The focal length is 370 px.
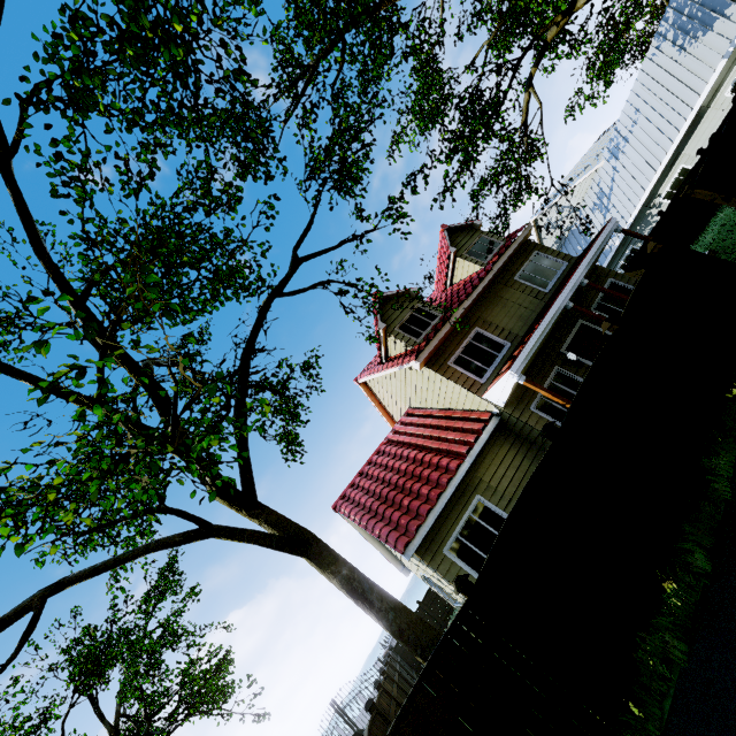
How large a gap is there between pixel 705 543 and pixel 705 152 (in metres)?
17.6

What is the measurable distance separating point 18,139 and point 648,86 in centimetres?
2654

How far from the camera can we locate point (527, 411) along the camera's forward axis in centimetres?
1162

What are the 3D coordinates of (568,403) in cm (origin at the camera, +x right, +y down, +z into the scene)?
(528, 92, 969)

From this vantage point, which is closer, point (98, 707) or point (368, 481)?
point (368, 481)

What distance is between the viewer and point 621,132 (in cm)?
2136

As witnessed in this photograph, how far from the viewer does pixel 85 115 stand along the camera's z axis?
7.20 m

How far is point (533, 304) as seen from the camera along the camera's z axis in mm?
13977

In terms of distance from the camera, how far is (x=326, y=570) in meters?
7.88

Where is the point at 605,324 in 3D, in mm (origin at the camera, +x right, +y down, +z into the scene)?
(4658, -846, 7219)

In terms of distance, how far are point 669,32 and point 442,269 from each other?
51.6ft

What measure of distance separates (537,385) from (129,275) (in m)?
9.66

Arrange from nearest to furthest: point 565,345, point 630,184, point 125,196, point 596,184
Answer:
1. point 125,196
2. point 565,345
3. point 630,184
4. point 596,184

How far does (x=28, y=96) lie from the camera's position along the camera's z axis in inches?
283

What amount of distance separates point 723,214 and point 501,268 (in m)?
8.22

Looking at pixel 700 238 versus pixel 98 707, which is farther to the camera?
pixel 98 707

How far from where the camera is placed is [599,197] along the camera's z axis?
78.5 ft

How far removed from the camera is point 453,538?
1063 cm

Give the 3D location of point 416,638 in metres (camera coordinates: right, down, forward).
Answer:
(0.92, 5.09, 6.92)

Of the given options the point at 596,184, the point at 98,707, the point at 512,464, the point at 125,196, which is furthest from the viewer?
the point at 596,184

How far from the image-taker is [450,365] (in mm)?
12789

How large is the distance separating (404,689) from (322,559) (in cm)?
921

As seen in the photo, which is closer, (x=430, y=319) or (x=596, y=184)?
(x=430, y=319)
